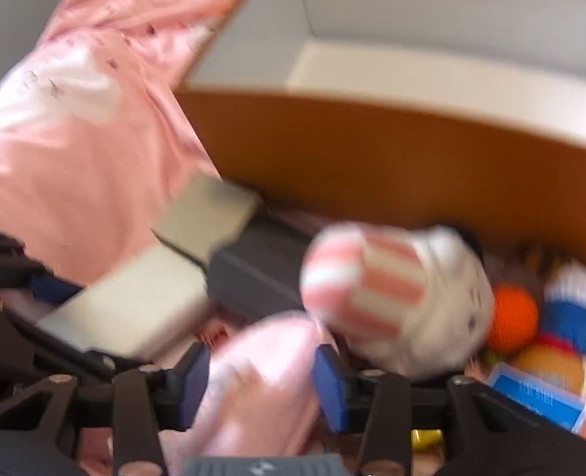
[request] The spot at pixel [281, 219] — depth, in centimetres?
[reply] 29.8cm
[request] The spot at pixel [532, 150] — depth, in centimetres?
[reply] 15.9cm
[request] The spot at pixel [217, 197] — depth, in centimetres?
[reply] 28.5cm
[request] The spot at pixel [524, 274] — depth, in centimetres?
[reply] 22.6cm
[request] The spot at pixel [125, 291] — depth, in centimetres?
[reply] 25.7cm
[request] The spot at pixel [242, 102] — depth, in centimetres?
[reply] 20.8cm
